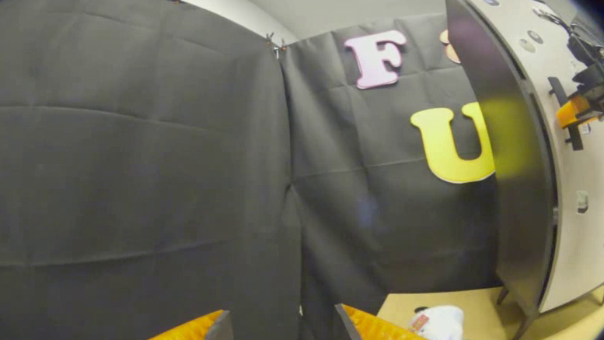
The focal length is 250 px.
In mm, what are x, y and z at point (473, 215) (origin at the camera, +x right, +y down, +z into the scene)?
(672, 187, 789)

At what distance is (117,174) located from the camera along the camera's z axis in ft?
1.813

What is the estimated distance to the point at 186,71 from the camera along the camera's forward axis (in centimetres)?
85.1

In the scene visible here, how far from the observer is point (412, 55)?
104.0 cm

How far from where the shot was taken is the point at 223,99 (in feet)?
3.239

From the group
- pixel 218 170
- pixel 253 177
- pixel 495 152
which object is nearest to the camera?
pixel 495 152

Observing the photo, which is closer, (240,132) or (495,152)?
(495,152)

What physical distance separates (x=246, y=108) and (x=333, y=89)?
44.5 cm

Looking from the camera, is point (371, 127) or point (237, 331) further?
point (371, 127)

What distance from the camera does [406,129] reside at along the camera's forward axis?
98.3 centimetres

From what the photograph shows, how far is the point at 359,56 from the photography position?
3.827 ft

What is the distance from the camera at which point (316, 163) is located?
1125 millimetres

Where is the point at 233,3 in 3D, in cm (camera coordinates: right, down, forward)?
(-66.2, -201.0, 198.7)

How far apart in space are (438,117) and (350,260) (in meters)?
0.791

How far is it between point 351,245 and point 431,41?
121.6 cm

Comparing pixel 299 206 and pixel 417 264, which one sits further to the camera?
pixel 299 206

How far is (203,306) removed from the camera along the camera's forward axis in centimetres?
63.6

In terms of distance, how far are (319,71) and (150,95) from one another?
0.885 metres

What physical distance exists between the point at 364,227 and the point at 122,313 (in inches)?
37.19

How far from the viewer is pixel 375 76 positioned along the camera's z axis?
110.4cm

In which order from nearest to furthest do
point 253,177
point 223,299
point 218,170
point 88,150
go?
point 88,150 → point 223,299 → point 218,170 → point 253,177

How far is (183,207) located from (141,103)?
41.7 centimetres

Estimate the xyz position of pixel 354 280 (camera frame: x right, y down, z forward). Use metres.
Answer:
(0.242, 0.545, 0.977)
